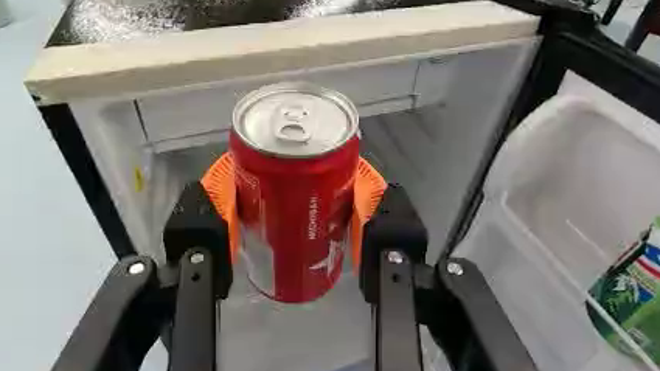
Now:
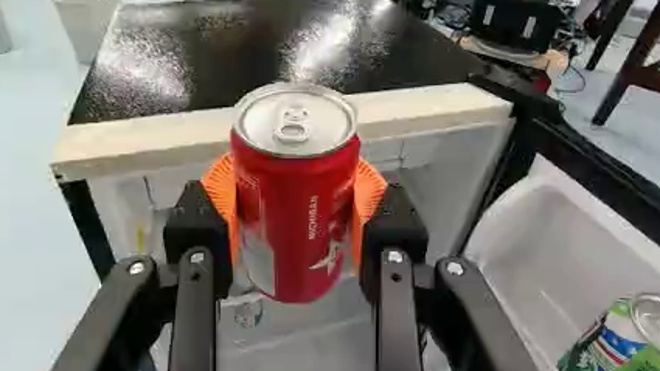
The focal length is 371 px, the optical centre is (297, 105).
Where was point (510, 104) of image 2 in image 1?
[536, 19]
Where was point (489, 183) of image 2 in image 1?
[510, 113]
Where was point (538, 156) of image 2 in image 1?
[568, 72]
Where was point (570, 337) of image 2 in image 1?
[603, 265]
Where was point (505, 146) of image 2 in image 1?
[530, 67]
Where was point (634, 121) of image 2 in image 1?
hidden
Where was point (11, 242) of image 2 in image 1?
[22, 208]
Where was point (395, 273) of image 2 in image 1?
on the gripper
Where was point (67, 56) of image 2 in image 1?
hidden
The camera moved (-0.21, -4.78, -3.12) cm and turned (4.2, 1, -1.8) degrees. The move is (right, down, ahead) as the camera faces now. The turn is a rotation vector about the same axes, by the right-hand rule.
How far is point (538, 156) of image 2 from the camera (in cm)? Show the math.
Same point in image 1: (568, 72)
Lens distortion: small
Without the rotation = (568, 72) rotated by (-4.2, -1, 1.8) degrees = (558, 108)
Shift in y = 108 - 156 = -48 px
Pixels from centre = 108 - 105 = 3 px
Depth = (focal length · move down - pixels from centre · move ahead) / shift = (371 · (-4.78) - 3 · (-3.12)) / (-48) = (-1773.38 - (-9.36)) / (-48) = -1764.02 / (-48) = 36.8 cm
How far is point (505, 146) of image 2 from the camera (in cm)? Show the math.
Same point in image 1: (530, 67)
Lens distortion: small
Without the rotation = (530, 67) rotated by (-4.2, -1, 1.8) degrees = (521, 102)
Shift in y = 102 - 146 = -44 px
Pixels from centre = 102 - 105 = -3 px
Depth = (focal length · move down - pixels from centre · move ahead) / shift = (371 · (-4.78) - (-3) · (-3.12)) / (-44) = (-1773.38 - 9.36) / (-44) = -1782.74 / (-44) = 40.5 cm
